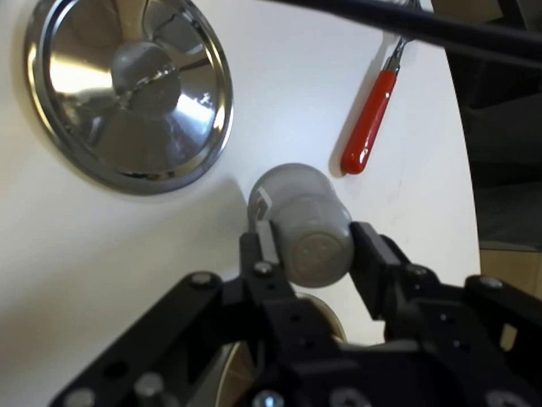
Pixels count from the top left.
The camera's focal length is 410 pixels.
Check whether the distance from the camera to the point at (317, 109) is below 100 mm. (yes/no)
no
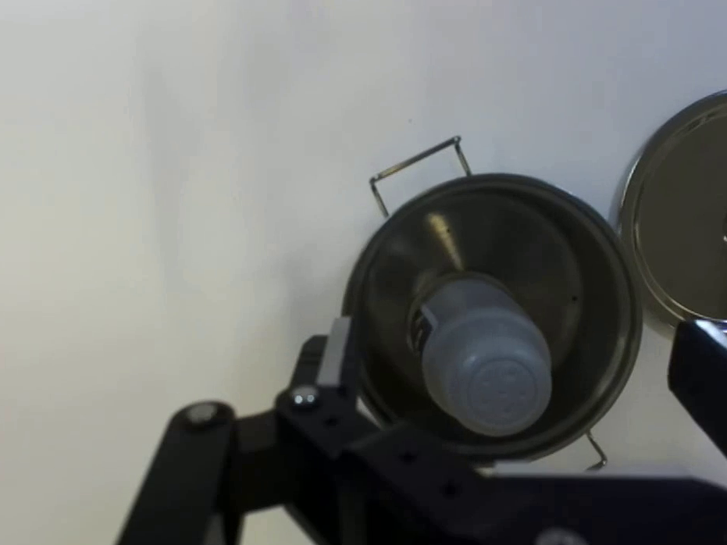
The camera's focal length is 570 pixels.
Check whether the distance from the camera to the point at (465, 531) is below 100 mm. (yes/no)
yes
